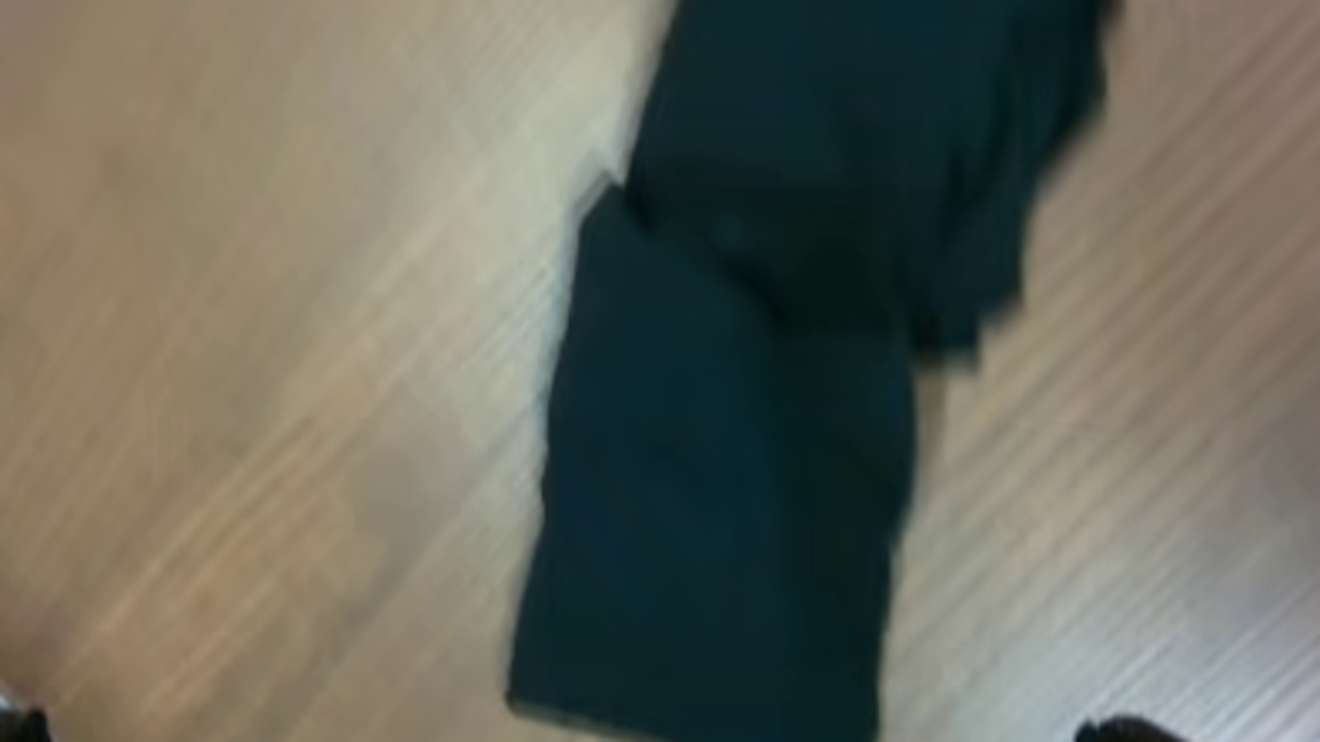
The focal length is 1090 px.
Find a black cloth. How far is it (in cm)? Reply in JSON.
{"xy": [877, 88], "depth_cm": 31.9}
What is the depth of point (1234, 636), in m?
0.34
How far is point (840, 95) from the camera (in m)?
0.32
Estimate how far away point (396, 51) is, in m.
0.39
